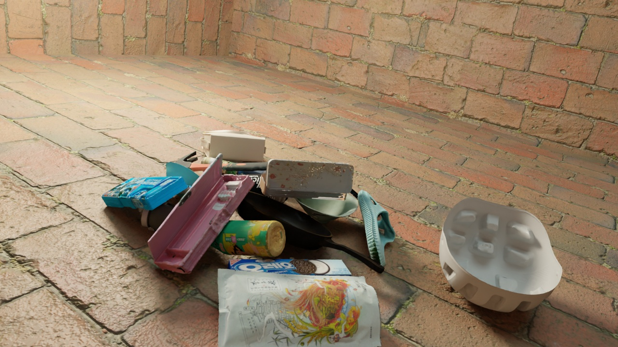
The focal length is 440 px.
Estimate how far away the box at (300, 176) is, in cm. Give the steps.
Edges: (260, 177), (352, 182)
True span ≈ 22.4 cm
Span in pixels = √((352 - 260)² + (182 - 177)²) = 92 px
Depth = focal length × true span / span in pixels = 440 × 22.4 / 92 = 107.1 cm
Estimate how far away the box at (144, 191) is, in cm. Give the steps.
Edges: (102, 194), (180, 192)
True span ≈ 17.1 cm
Span in pixels = √((180 - 102)² + (194 - 192)²) = 78 px
Depth = focal length × true span / span in pixels = 440 × 17.1 / 78 = 96.5 cm
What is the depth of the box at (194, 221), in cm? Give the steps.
Edges: (233, 175), (161, 269)
True span ≈ 22.5 cm
Span in pixels = √((233 - 161)² + (269 - 175)²) = 118 px
Depth = focal length × true span / span in pixels = 440 × 22.5 / 118 = 83.9 cm
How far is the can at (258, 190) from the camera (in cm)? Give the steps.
Edges: (237, 174), (287, 198)
True span ≈ 14.5 cm
Span in pixels = √((287 - 237)² + (198 - 174)²) = 55 px
Depth = focal length × true span / span in pixels = 440 × 14.5 / 55 = 116.0 cm
